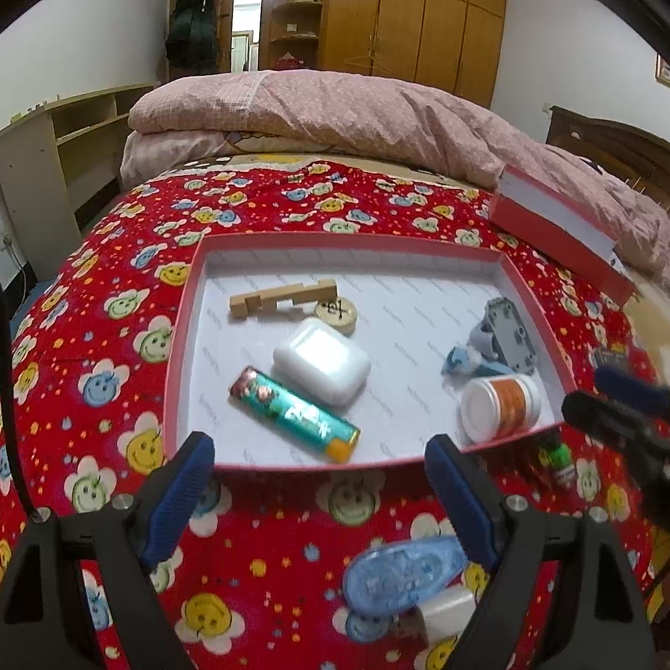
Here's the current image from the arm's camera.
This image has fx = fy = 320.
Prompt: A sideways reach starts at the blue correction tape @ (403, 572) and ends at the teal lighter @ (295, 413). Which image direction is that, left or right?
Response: left

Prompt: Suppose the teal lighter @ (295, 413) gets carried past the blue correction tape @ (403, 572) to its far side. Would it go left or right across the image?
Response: right

